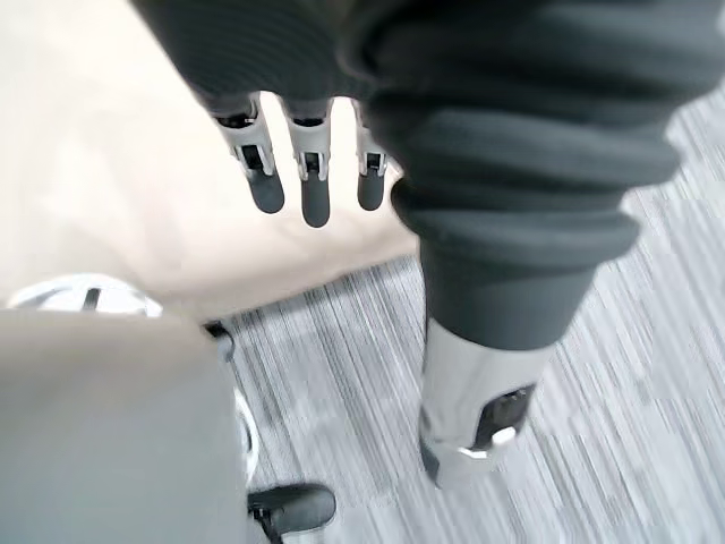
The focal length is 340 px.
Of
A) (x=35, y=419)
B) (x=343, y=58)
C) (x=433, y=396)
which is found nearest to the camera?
(x=343, y=58)

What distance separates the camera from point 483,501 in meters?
0.620

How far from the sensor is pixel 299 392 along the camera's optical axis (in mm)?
575

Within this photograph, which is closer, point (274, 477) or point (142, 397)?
point (142, 397)

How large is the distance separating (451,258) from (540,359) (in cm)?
2.8

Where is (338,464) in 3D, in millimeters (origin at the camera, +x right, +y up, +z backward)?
(-56, -306, -572)

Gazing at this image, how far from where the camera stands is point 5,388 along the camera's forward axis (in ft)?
0.349

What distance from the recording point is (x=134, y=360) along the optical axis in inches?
5.54

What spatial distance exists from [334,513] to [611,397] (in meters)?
0.606

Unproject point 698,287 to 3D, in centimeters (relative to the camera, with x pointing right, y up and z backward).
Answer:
(81.6, -1.7, -85.3)

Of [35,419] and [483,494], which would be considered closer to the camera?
[35,419]

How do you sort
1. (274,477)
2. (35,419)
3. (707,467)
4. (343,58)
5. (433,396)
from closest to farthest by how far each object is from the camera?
1. (343,58)
2. (433,396)
3. (35,419)
4. (274,477)
5. (707,467)

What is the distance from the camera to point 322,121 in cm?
12.9

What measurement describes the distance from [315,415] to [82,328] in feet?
1.589

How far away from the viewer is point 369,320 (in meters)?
0.628

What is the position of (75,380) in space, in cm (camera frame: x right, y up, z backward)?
(-10.4, -3.5, -12.0)

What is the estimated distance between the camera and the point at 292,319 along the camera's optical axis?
1.952 ft

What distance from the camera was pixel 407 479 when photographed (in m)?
0.597

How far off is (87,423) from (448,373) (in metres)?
0.122

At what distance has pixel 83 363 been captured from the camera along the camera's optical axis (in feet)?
0.413

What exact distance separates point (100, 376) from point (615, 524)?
920 mm

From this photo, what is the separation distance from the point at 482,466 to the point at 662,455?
943 mm
